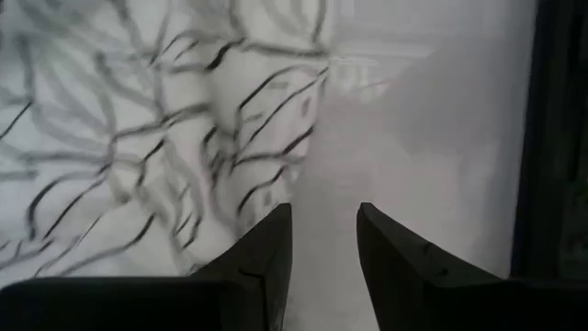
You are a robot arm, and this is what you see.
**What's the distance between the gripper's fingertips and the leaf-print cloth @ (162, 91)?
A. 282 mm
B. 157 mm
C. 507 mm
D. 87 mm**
D

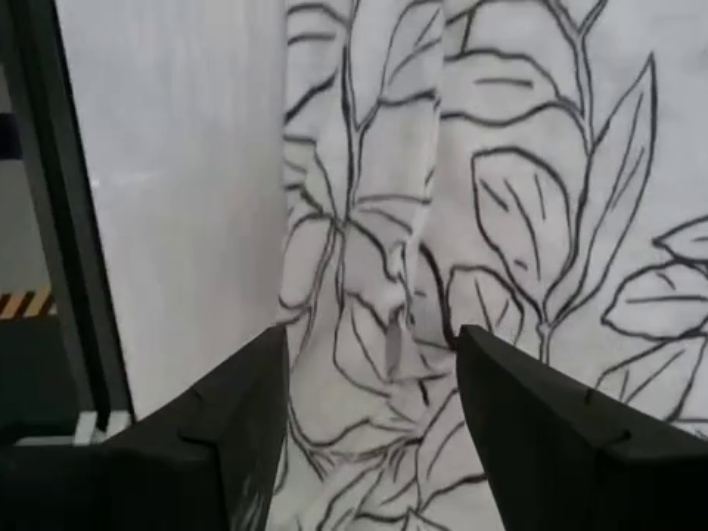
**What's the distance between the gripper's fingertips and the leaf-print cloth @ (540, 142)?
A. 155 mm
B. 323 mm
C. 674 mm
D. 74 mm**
D

